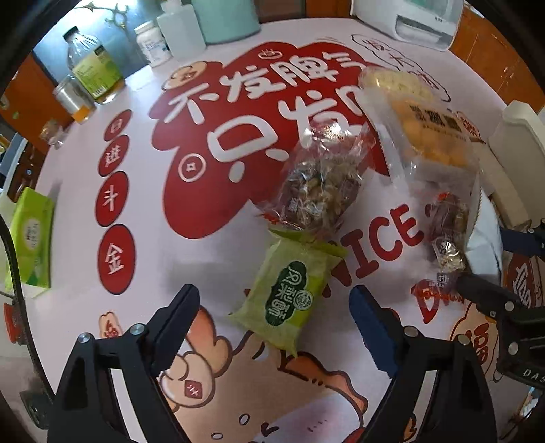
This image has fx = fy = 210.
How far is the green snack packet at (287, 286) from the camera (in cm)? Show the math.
Actual span ≈ 3.6 cm
Edge pixels: (258, 272), (315, 300)
Span in the image = √((315 − 258)² + (300 − 272)²) = 64 px
Distance = focal length × actual span / span in the image = 210 × 3.6 / 64 = 11.8 cm
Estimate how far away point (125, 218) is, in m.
0.15
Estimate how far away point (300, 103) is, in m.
0.17
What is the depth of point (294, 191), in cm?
12.1
